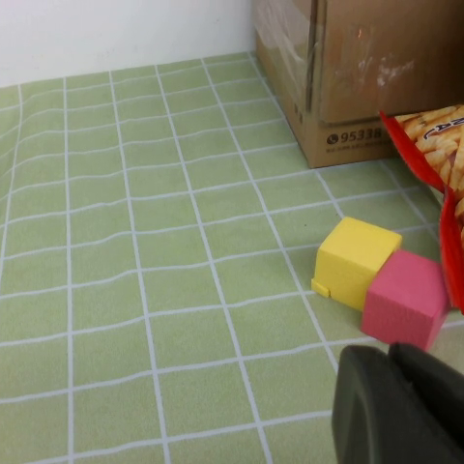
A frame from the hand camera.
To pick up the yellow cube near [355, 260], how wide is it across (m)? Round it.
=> 0.04 meters
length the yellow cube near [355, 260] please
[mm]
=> 51 millimeters
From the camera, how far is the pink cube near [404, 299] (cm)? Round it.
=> 31 centimeters
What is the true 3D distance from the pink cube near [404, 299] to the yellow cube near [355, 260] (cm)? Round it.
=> 4 centimeters
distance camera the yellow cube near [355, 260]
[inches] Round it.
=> 13 inches
